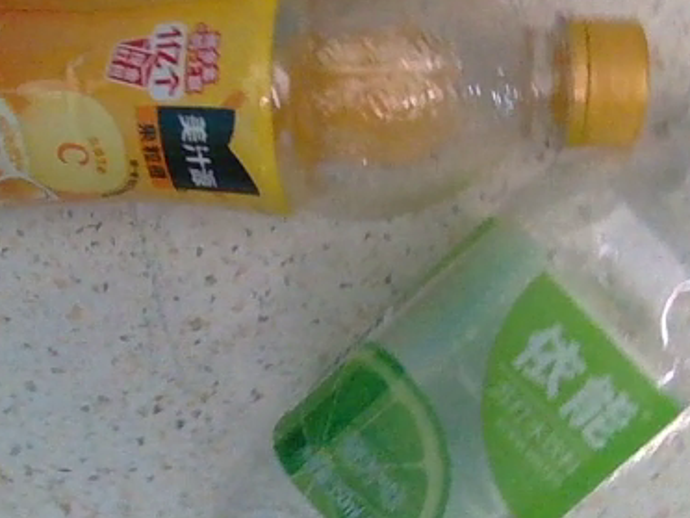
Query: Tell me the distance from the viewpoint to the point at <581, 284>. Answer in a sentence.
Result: The camera is 151 millimetres from the point at <581, 284>.
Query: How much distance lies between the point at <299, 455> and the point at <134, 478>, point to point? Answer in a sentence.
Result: They're about 87 millimetres apart.
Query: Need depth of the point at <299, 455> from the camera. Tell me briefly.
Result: Estimated at 164 millimetres.
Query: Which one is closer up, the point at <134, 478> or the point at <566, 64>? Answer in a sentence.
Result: The nearer one is the point at <566, 64>.
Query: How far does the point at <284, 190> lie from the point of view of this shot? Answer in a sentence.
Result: It's 162 millimetres away.
